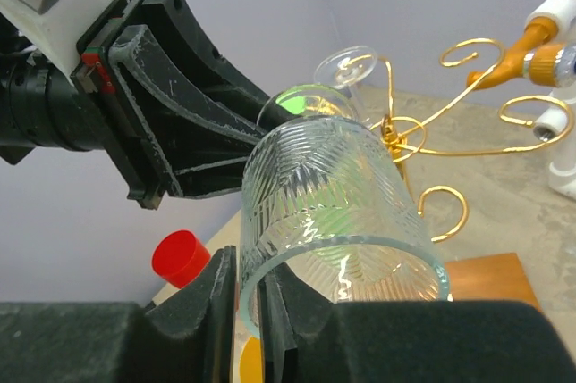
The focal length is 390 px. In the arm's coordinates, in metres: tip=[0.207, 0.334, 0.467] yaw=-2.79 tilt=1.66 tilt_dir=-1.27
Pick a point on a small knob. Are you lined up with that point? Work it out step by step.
Small knob: pixel (554, 63)
Where the gripper would land if it went straight down: below the image
Offset right in the image ≈ 0.235 m
Offset up in the image ≈ 0.220 m
Image right, in the arm's axes = (cos(yaw), sin(yaw)) = (cos(-2.79), sin(-2.79)) = (-0.939, -0.344)
Image up, in the arm's axes = (-sin(yaw), cos(yaw)) = (0.344, -0.939)
Move = offset right · image right + offset up · image up = 0.235 · (-0.939, -0.344) + 0.220 · (0.344, -0.939) = (-0.145, -0.287) m
New position = tip + move = (0.207, 0.334) + (-0.145, -0.287) = (0.062, 0.047) m
Distance to move = √((-0.145)² + (-0.287)²) = 0.322 m
Lined up (within 0.02 m)? 0.322 ≥ 0.02, so no
